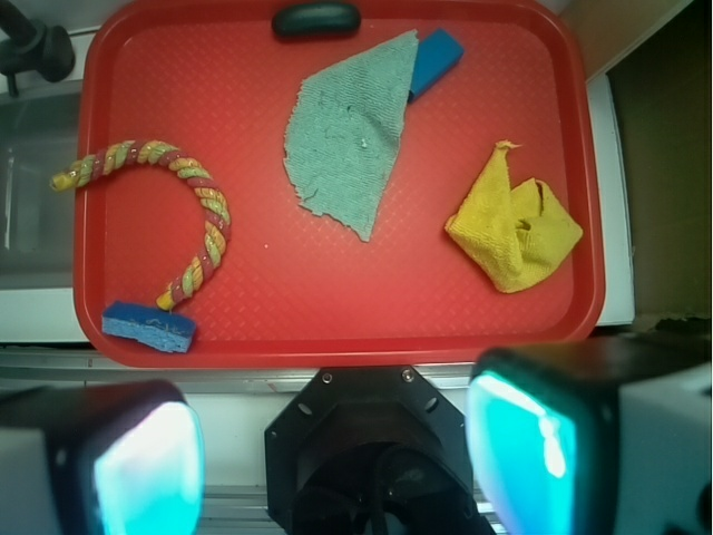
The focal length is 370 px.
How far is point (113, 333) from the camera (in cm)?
26.0
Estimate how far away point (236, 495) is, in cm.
27.4
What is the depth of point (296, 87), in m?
0.289
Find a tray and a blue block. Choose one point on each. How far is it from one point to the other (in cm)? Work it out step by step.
Tray: at (280, 280), depth ≈ 28.0 cm
Blue block: at (437, 58), depth ≈ 28.3 cm
Difference across the image ≈ 21.4 cm
Depth difference = 28.3 − 28.0 = 0.3 cm
Total distance = √(difference across the image² + depth difference²) = √(21.4² + 0.3²) = 21.4 cm
